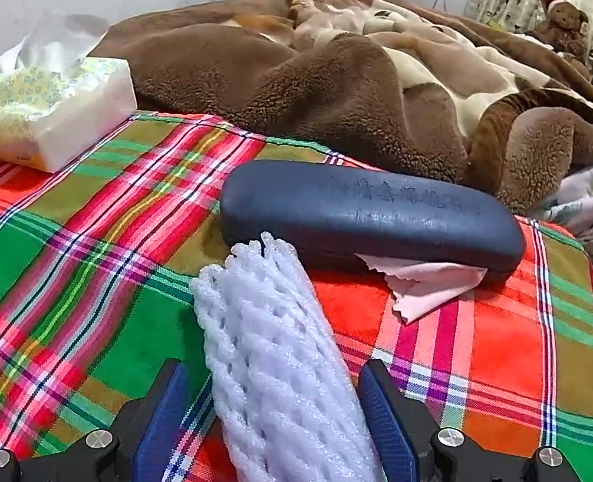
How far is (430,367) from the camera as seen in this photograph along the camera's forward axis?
0.144m

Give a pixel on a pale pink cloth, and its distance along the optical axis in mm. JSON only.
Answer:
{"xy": [429, 285], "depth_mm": 172}

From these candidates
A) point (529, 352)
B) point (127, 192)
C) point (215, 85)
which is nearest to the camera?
point (529, 352)

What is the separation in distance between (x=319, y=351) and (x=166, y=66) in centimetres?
34.7

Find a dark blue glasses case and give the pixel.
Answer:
[367, 220]

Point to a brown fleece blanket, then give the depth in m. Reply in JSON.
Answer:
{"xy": [338, 82], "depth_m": 0.346}

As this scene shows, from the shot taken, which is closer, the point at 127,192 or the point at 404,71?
the point at 127,192

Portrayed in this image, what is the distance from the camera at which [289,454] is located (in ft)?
0.277

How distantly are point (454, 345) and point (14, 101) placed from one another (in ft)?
1.100

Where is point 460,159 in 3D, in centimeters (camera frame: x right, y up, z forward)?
(16.3, 8.3, 32.9)

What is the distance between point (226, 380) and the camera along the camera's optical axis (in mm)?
103

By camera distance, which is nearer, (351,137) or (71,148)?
(71,148)

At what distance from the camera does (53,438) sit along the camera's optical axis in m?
0.102

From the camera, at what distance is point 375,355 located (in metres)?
0.147

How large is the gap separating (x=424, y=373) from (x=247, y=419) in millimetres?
85

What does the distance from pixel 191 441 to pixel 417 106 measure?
387mm

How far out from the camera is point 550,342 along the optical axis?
0.158m

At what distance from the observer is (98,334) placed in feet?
0.453

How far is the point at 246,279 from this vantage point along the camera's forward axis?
0.406 ft

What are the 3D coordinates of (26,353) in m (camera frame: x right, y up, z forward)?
(-0.122, -0.048, 0.125)

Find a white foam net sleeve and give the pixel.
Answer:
(287, 406)
